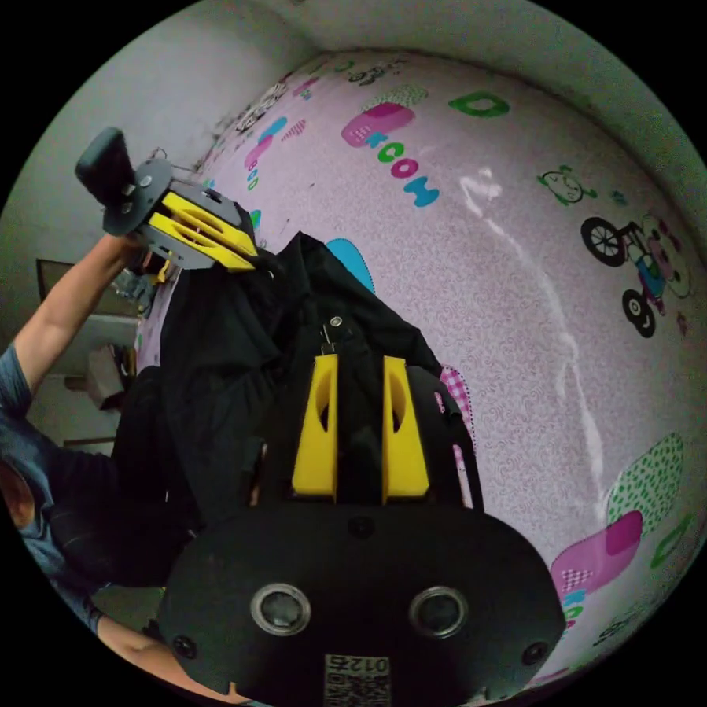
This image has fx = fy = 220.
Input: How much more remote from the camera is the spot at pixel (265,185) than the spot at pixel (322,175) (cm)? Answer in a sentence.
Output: Seen from the camera, the spot at pixel (265,185) lies further off than the spot at pixel (322,175) by about 8.8 cm.
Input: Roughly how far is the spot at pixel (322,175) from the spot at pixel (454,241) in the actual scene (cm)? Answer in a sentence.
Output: The segment joining the spot at pixel (322,175) and the spot at pixel (454,241) has a length of 25.6 cm.
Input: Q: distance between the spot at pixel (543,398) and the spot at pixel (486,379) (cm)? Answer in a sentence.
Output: distance from the spot at pixel (543,398) to the spot at pixel (486,379) is roughly 5.4 cm
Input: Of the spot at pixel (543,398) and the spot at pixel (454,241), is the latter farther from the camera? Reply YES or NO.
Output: YES
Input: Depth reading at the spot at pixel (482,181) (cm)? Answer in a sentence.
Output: From where the picture was taken, the spot at pixel (482,181) is about 16.9 cm away.
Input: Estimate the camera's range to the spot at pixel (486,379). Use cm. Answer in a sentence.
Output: In this image, the depth of the spot at pixel (486,379) is roughly 16.7 cm.
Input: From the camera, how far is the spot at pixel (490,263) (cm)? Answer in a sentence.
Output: The camera is separated from the spot at pixel (490,263) by 16.8 cm.
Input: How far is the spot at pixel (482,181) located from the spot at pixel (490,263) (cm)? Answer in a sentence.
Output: The vector from the spot at pixel (482,181) to the spot at pixel (490,263) has a length of 10.4 cm.
